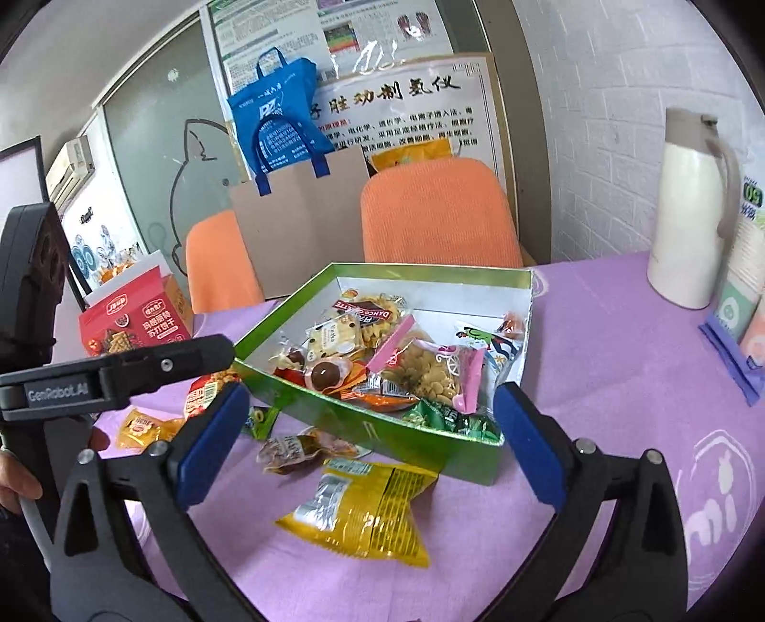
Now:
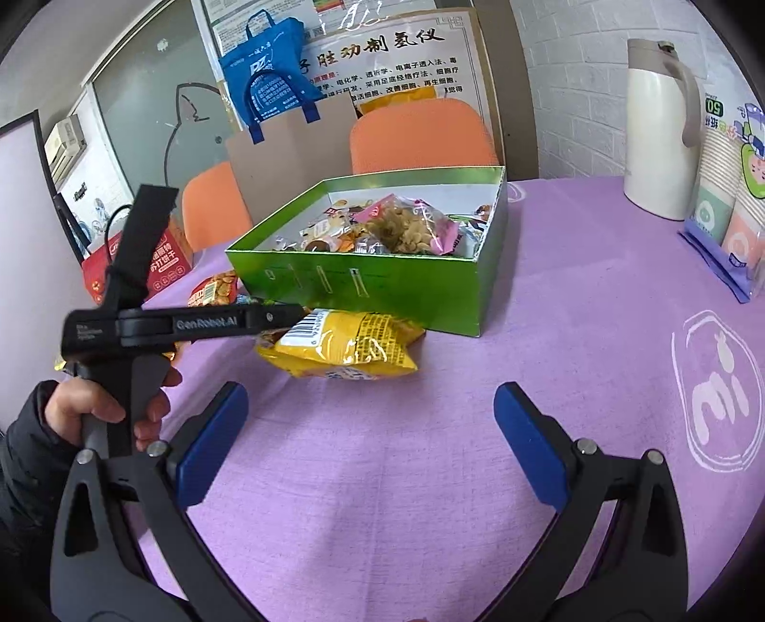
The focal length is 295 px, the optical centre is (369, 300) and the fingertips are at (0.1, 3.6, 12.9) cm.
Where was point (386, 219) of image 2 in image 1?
[404, 367]
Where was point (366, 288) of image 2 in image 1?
[378, 435]
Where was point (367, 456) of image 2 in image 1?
[376, 597]
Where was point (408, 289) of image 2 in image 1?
[422, 443]
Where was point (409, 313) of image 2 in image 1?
[422, 458]
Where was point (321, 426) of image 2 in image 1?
[332, 564]
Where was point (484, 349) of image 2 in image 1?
[496, 500]
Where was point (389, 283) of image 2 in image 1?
[403, 436]
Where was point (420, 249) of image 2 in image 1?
[440, 401]
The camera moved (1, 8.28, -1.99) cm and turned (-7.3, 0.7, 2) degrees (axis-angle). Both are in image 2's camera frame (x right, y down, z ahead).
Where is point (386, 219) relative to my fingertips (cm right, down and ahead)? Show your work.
Match in image 1: (404, 367)
Lens distortion: small
Corrected for the turn = (404, 367) rotated by (7.3, -0.7, -2) degrees = (401, 327)
Shift in y = 327 - 219 = 108 px
Pixels from centre = 327 - 300 = 27 px
Depth = (focal length × move down - pixels from centre × move ahead) / shift = (295 × 8.28 - 27 × (-1.99)) / 108 = (2442.6 - (-53.73)) / 108 = 2496.33 / 108 = 23.1 cm
Right of the camera ≈ 1.4 cm
Down from the camera ≈ -6.6 cm
Offset = (right, down, depth) - fingertips = (1.4, -6.6, 23.1) - (0.1, 3.6, 12.9) = (1.3, -10.2, 10.2) cm
Between the fingers? no
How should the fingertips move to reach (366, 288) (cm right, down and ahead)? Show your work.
Match in image 1: (378, 435)
Lens distortion: too large to triangulate
Estimated depth ≈ 22.8 cm
Right of the camera = (x - centre x) × depth / focal length = (366 - 369) × 22.8 / 295 = -0.2 cm
Down from the camera = (y - centre y) × depth / focal length = (288 - 300) × 22.8 / 295 = -0.9 cm
Offset = (right, down, depth) - fingertips = (-0.2, -0.9, 22.8) - (0.1, 3.6, 12.9) = (-0.3, -4.5, 9.9) cm
Between the fingers? no
